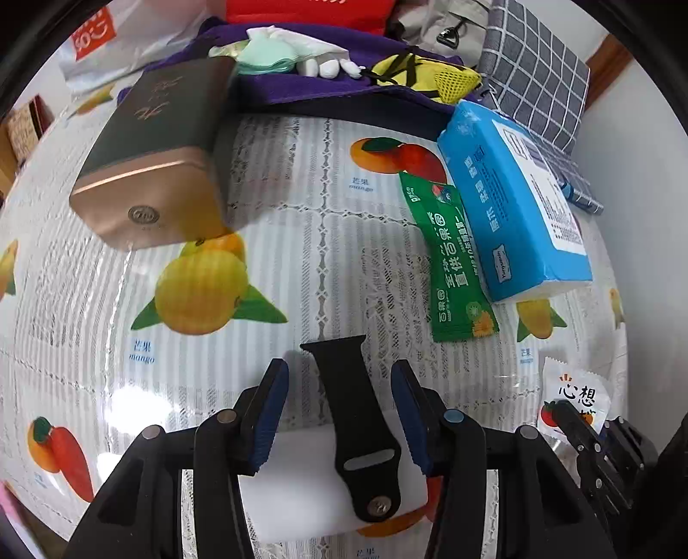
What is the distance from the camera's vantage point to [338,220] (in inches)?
6.15

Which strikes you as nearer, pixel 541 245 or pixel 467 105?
pixel 541 245

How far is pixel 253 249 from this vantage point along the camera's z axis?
5.53 inches

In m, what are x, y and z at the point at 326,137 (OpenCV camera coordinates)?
(-0.010, -0.123, 0.176)

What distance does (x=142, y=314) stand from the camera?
116 millimetres

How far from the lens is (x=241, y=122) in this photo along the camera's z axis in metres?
0.17

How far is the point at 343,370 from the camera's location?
131 millimetres

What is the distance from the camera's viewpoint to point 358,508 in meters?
0.11

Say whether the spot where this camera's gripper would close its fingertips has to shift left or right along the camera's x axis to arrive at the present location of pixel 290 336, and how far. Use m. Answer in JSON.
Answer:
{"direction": "left", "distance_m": 0.025}

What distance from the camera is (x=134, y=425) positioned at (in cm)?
9.7

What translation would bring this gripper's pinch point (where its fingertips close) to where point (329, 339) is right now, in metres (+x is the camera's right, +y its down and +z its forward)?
(-0.005, -0.014, 0.004)

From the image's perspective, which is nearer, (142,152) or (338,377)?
(142,152)

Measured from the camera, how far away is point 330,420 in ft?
0.40

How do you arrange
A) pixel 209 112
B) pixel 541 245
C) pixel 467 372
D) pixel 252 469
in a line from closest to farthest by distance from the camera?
pixel 252 469
pixel 209 112
pixel 541 245
pixel 467 372

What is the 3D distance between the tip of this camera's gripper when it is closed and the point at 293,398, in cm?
2.8

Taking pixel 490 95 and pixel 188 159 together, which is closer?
pixel 188 159

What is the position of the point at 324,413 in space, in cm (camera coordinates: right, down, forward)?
(-0.7, 5.7, 12.3)

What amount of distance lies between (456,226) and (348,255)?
8.5cm

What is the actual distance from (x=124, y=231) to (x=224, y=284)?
0.223 feet

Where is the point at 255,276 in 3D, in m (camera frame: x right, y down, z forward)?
(-0.045, -0.012, 0.136)

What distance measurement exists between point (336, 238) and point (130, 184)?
0.12 m

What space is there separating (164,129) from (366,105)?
0.15 meters

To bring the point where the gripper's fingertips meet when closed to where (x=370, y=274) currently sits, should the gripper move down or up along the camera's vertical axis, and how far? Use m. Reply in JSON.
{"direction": "up", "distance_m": 0.049}

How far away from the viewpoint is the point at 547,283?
4.59 inches

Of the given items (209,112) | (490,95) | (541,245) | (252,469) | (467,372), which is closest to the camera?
(252,469)

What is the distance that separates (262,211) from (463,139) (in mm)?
161

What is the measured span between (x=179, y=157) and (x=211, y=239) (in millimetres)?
62
